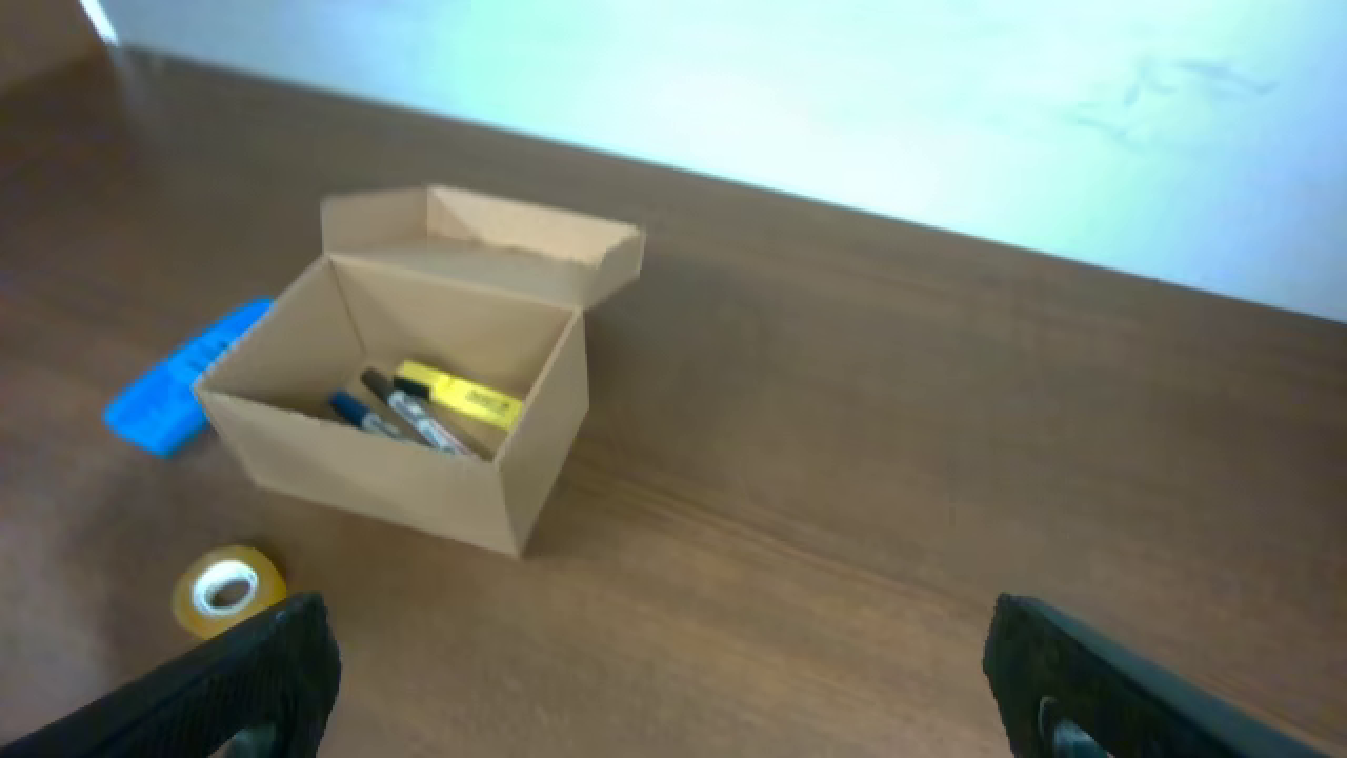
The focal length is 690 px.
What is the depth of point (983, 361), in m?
0.573
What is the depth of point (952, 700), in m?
0.386
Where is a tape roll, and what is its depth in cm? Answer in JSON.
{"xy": [232, 586], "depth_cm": 41.0}
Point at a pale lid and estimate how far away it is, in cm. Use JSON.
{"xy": [535, 251], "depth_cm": 57.8}
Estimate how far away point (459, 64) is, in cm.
77.0
